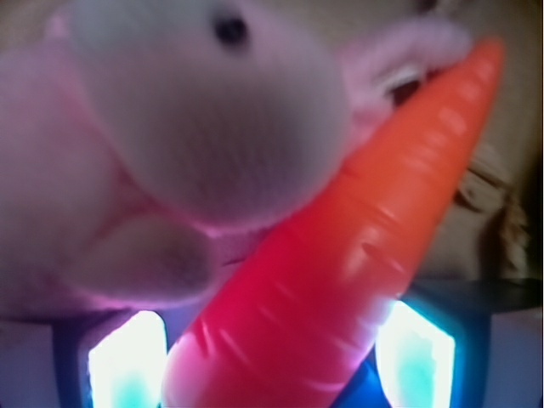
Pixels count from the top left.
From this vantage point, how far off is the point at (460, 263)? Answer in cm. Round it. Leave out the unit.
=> 7
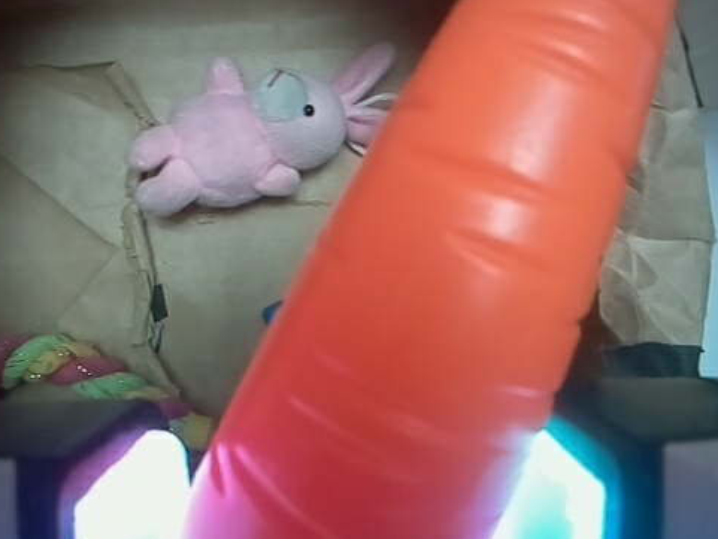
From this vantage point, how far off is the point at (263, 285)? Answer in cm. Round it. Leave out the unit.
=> 20
